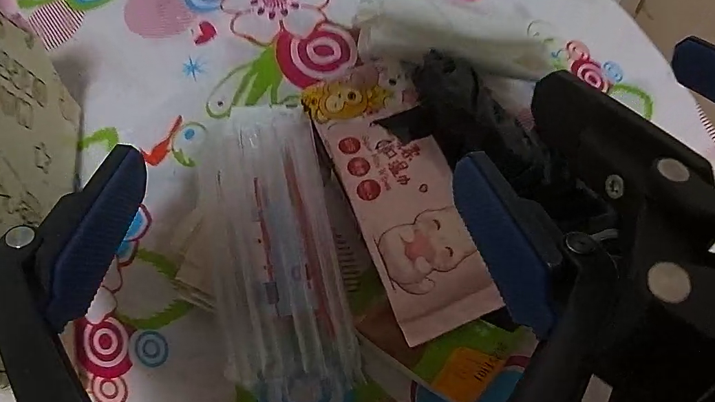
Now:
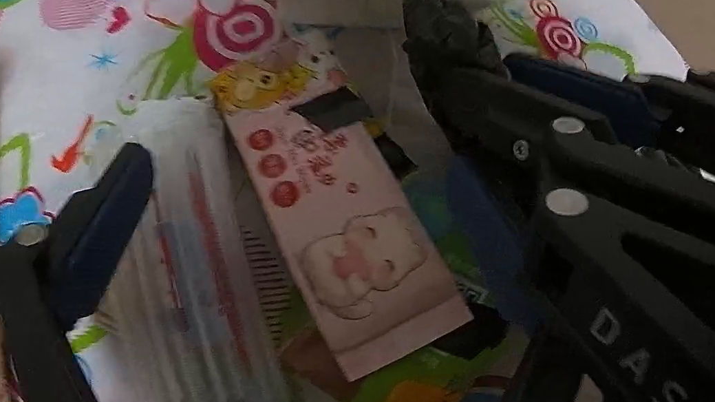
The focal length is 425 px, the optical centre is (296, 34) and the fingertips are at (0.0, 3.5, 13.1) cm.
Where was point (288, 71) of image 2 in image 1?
[370, 90]
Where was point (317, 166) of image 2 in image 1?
[395, 169]
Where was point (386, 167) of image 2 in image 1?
[449, 173]
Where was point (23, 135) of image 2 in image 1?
[110, 129]
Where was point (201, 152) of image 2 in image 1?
[295, 153]
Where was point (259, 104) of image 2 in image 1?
[346, 115]
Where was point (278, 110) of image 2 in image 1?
[362, 122]
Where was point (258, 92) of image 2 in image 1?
[345, 106]
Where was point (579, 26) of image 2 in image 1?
[607, 69]
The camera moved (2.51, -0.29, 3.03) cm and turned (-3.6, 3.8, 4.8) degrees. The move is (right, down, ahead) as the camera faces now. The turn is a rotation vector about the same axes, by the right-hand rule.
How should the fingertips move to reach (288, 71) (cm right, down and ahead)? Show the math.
Same point in image 1: (370, 90)
Lens distortion: small
With the camera's turn undone = (370, 90) rotated by (3.6, -3.8, -4.8) degrees = (344, 58)
Disparity in x = 344 - 288 = 56 px
Pixels from centre = 344 - 296 = 48 px
Depth = (focal length × move right - pixels from centre × move ahead) / disparity = (425 × 2.51 - 48 × 3.03) / 56 = (1066.75 - 145.44) / 56 = 921.31 / 56 = 16.5 cm
Right of the camera = (x - centre x) × depth / focal length = (288 - 296) × 16.5 / 425 = -0.3 cm
Down from the camera = (y - centre y) × depth / focal length = (71 - 34) × 16.5 / 425 = 1.4 cm
Offset = (right, down, depth) - fingertips = (-0.3, 1.4, 16.5) - (0.0, 3.5, 13.1) = (-0.3, -2.1, 3.4) cm
Between the fingers? no
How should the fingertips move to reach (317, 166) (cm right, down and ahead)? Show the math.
Same point in image 1: (395, 169)
Lens distortion: too large to triangulate
Depth ≈ 12.6 cm
Right of the camera ≈ 0.6 cm
Down from the camera ≈ 4.1 cm
Offset = (right, down, depth) - fingertips = (0.6, 4.1, 12.6) - (0.0, 3.5, 13.1) = (0.6, 0.6, -0.5) cm
Between the fingers? yes
